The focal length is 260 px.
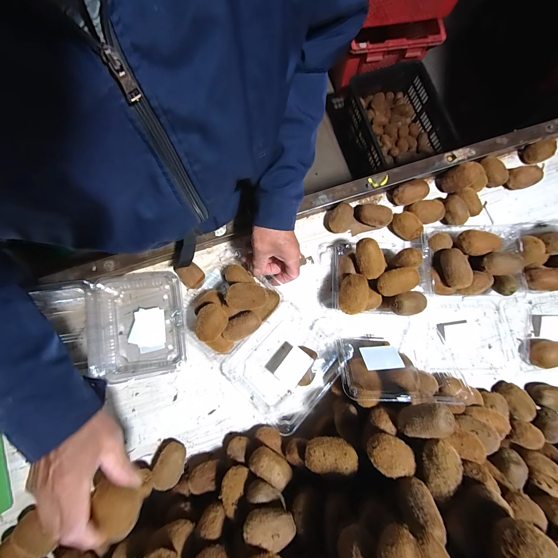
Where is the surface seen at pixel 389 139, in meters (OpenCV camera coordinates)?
(0.487, -0.618, 1.163)

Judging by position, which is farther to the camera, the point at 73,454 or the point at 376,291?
the point at 376,291

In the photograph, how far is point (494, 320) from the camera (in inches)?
19.05

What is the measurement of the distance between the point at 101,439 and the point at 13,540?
0.280 metres

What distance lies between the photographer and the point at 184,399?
44.8cm

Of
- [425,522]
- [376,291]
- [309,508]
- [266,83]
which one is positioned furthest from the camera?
[376,291]

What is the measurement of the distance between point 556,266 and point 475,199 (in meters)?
0.172

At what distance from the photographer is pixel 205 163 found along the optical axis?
24.1 centimetres

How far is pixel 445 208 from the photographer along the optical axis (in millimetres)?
477

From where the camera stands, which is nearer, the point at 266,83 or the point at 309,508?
the point at 266,83

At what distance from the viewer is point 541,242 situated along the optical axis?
434 millimetres

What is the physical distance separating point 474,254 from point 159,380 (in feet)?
1.855

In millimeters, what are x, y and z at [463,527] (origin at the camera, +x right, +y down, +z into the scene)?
(189, 255, 271)

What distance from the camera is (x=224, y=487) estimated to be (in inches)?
14.48

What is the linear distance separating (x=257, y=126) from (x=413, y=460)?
41.9 centimetres

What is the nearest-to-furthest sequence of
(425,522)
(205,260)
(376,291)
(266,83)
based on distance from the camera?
1. (266,83)
2. (425,522)
3. (376,291)
4. (205,260)

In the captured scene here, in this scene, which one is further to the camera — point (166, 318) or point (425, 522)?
point (166, 318)

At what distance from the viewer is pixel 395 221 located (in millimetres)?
472

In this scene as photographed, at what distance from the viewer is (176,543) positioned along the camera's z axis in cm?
32.8

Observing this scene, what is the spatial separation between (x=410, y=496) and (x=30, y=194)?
46.3 centimetres

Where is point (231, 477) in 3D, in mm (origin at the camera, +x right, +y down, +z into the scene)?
(-67, 282, 372)

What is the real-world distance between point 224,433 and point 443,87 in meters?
2.087

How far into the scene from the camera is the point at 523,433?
42.1 cm
